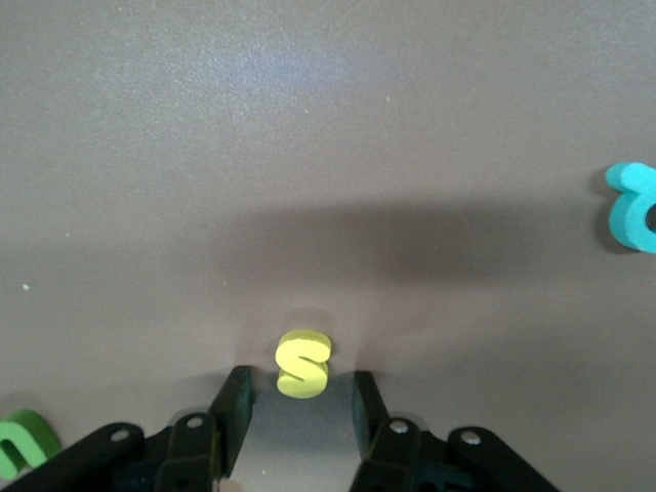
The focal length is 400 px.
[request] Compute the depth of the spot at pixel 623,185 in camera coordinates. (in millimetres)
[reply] 127 mm
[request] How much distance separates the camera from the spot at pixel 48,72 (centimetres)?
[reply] 13.4 cm
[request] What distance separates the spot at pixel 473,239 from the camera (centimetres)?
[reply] 14.0 cm
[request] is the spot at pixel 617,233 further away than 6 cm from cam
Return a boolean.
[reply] true
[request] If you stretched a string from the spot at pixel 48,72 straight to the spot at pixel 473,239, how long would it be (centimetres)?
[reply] 15.8 cm
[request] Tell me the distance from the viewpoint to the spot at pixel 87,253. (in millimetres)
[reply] 148 mm
